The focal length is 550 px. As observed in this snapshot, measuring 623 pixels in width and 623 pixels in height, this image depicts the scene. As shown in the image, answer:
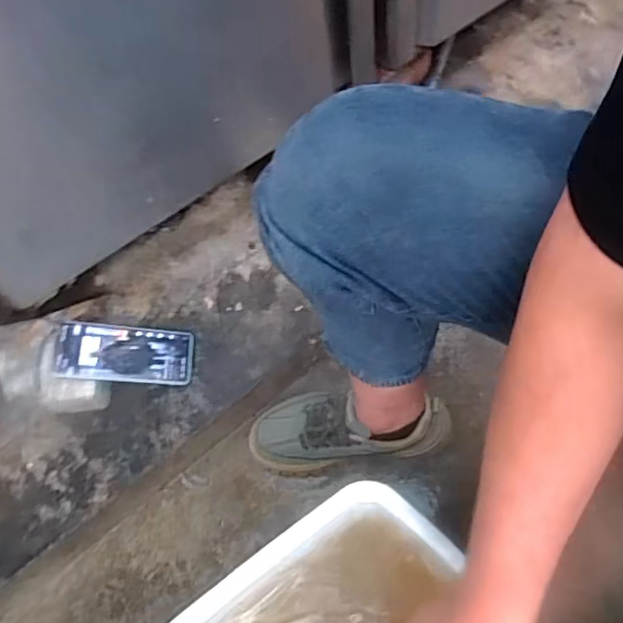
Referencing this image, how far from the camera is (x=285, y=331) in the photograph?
80.8cm

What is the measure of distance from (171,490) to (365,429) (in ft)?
1.013

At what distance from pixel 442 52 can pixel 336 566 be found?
867mm

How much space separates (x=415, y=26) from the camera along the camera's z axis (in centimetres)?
82.7

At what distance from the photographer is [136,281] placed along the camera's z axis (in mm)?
888

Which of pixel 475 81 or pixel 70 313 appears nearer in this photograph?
pixel 70 313

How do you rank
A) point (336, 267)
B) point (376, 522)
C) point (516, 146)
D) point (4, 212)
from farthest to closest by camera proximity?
point (4, 212), point (376, 522), point (336, 267), point (516, 146)

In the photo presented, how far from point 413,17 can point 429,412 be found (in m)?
0.580

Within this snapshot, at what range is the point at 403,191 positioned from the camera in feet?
1.261

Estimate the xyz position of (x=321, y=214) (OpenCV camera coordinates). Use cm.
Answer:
(1.1, -7.0, 40.5)

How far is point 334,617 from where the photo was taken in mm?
533

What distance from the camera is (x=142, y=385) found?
2.603 ft

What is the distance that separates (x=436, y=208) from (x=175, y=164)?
420 millimetres

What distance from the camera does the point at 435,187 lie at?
381 millimetres

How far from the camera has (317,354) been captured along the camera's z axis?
2.654 feet

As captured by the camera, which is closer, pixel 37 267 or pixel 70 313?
pixel 37 267

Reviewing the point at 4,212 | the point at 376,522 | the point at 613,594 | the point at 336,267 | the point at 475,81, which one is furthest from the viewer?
the point at 475,81

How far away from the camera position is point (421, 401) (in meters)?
0.683

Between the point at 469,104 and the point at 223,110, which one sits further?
the point at 223,110

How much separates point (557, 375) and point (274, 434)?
1.701 feet

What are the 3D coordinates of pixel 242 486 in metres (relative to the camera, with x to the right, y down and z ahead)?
(-0.092, 0.257, 0.830)

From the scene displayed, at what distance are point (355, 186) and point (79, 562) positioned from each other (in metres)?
0.680

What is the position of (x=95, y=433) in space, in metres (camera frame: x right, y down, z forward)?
(-0.279, 0.165, 0.793)
